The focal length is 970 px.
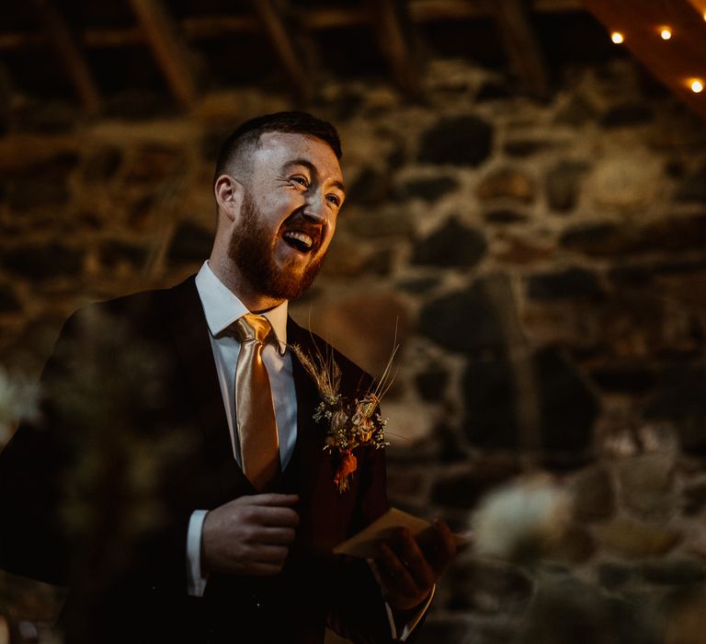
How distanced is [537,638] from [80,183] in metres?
2.95

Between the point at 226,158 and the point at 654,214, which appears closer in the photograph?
the point at 226,158

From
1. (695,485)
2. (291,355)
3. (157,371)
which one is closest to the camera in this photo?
(157,371)

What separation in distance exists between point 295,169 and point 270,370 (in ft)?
1.12

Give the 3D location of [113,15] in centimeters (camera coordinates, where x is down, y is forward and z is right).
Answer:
(-107, 339, -84)

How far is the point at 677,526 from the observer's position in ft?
10.0

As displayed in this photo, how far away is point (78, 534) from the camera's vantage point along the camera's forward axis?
2.88ft

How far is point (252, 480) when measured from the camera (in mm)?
1521

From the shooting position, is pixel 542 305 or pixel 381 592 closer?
pixel 381 592

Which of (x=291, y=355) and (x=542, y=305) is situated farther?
(x=542, y=305)

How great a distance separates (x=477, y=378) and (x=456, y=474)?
1.08ft

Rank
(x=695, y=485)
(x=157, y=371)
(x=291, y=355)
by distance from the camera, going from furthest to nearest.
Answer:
(x=695, y=485) → (x=291, y=355) → (x=157, y=371)

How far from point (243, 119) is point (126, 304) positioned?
207cm

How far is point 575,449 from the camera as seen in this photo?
3.16 meters

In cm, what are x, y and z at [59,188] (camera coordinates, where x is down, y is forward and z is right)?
(-51, 368, -111)

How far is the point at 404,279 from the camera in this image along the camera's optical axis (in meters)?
3.43

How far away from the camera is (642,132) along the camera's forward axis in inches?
130

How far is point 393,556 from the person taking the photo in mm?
1506

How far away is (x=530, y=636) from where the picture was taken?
118 cm

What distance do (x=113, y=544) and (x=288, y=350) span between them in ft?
2.80

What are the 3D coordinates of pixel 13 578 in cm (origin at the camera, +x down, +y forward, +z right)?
(86, 326, -114)

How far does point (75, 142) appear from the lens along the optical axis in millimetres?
3711

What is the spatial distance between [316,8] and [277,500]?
2.28 meters
